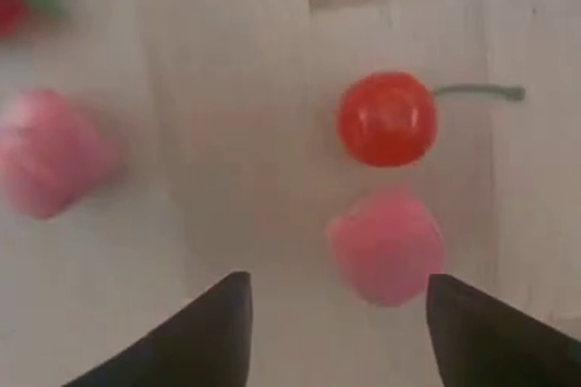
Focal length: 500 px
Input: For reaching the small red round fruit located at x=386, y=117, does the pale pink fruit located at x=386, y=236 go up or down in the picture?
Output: up
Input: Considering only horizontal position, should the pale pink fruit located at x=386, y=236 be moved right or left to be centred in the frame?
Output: left
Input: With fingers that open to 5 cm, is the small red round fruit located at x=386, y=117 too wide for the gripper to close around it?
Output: no
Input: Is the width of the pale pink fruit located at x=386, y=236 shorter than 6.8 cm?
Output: yes
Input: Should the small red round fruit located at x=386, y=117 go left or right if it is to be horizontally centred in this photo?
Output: left
